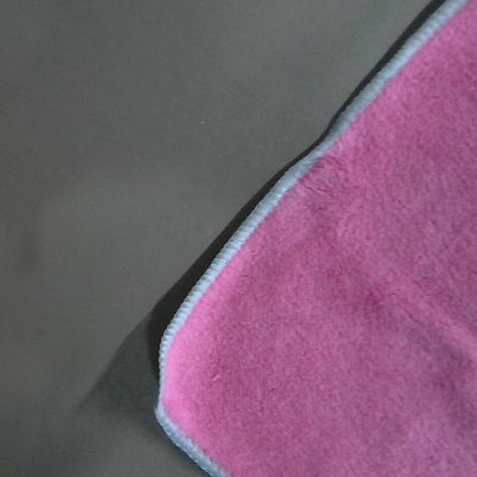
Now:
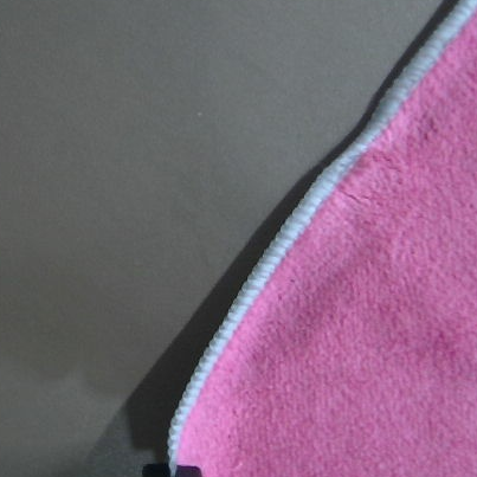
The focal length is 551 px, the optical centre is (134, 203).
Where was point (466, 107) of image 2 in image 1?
[400, 128]
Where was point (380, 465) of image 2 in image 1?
[321, 386]
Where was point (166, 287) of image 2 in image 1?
[170, 247]
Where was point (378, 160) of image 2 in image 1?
[330, 163]
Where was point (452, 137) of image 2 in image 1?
[388, 150]
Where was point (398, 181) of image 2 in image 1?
[345, 180]
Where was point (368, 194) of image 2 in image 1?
[322, 188]
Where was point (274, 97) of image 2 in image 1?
[258, 113]
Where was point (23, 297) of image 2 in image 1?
[66, 248]
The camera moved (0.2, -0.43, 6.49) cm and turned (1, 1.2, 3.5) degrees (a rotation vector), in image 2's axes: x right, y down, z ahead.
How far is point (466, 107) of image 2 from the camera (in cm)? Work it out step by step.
In image 1: (400, 128)
Lens distortion: small
With the camera's turn undone = (400, 128) rotated by (-1, -1.2, -3.5) degrees = (381, 123)
Shift in x = 381 - 466 = -85 px
Pixels from centre = 381 - 134 = 247 px
Depth = (focal length · move right - pixels from centre · move ahead) / shift = (551 · 0.2 - 247 · 6.49) / (-85) = (110.2 - 1603.03) / (-85) = -1492.83 / (-85) = 17.6 cm
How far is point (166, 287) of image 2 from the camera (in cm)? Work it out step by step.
In image 1: (170, 247)
Lens distortion: small
With the camera's turn undone = (170, 247) rotated by (-1, -1.2, -3.5) degrees = (161, 255)
Shift in y = 255 - 287 = -32 px
Pixels from centre = 255 - 203 = 52 px
Depth = (focal length · move down - pixels from centre · move ahead) / shift = (551 · (-0.43) - 52 · 6.49) / (-32) = (-236.93 - 337.48) / (-32) = -574.41 / (-32) = 18.0 cm
